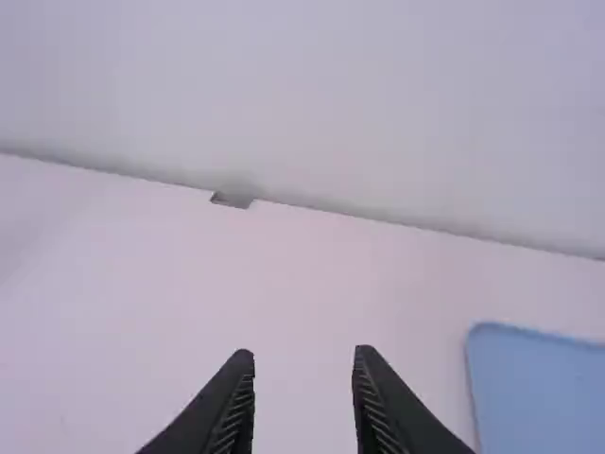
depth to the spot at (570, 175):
49.5 cm
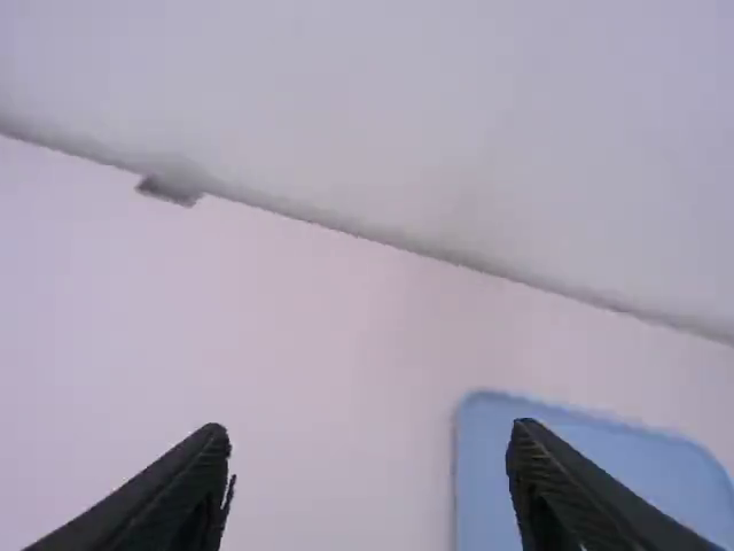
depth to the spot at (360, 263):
51.1 cm
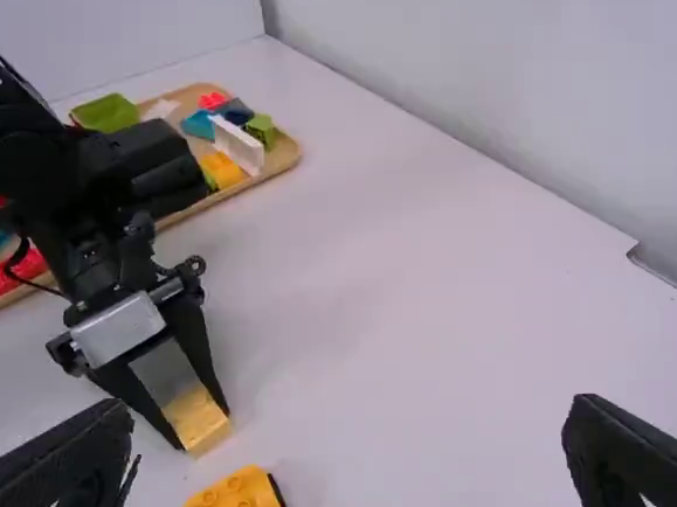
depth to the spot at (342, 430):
32.3 cm
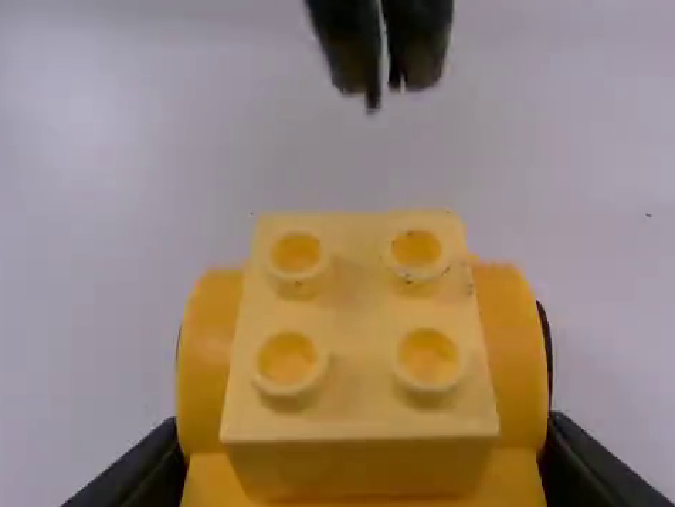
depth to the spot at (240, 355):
7.2 cm
